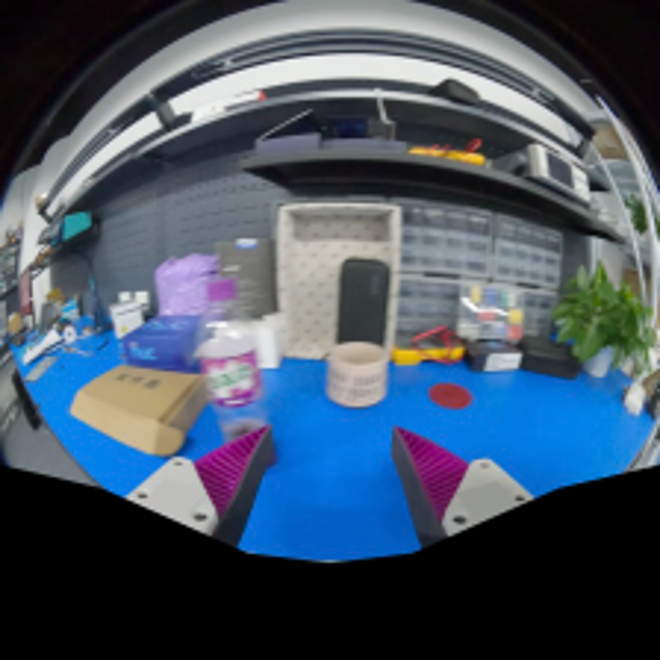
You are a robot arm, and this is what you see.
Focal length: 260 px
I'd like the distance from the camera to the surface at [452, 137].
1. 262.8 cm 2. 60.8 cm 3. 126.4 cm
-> 2
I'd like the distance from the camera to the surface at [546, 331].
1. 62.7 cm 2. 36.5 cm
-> 1
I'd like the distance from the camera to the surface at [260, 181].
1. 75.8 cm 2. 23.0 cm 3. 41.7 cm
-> 1
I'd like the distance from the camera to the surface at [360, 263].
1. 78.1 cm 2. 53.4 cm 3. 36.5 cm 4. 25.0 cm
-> 2
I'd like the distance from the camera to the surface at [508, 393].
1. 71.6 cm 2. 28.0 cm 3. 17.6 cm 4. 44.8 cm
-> 4
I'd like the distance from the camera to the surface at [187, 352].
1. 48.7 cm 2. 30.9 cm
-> 1
